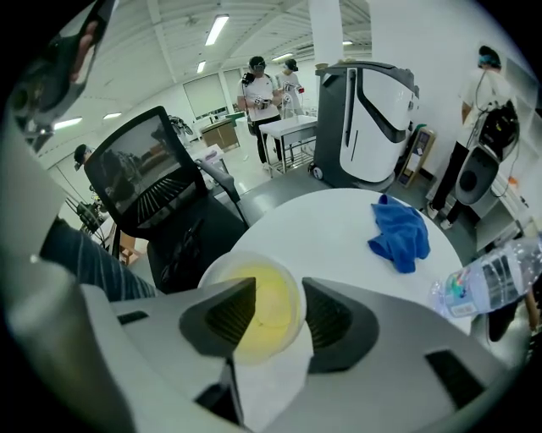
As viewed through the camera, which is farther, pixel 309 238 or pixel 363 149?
pixel 363 149

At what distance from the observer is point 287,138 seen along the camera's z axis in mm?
1172

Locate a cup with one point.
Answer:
[262, 300]

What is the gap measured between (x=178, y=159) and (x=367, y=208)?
2.349ft

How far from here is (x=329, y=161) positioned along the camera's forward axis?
1.034 metres

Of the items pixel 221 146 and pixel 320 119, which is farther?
pixel 221 146

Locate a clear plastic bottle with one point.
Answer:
(495, 278)

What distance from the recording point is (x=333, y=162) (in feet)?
3.300

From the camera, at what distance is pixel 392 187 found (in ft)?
3.506

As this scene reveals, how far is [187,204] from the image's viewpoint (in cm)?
60.3

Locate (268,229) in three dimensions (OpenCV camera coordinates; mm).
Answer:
(-15, 27, 234)

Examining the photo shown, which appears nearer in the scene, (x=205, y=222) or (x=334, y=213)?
(x=334, y=213)

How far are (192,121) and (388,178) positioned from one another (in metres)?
6.328

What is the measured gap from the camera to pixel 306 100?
1.619m

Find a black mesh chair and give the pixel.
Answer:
[156, 190]

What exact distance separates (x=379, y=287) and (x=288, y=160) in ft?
5.809

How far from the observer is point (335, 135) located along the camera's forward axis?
84.5cm

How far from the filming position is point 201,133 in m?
2.262

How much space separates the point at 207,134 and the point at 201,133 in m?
0.138

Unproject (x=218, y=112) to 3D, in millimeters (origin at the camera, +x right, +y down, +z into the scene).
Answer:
(-2463, -4349, 4277)
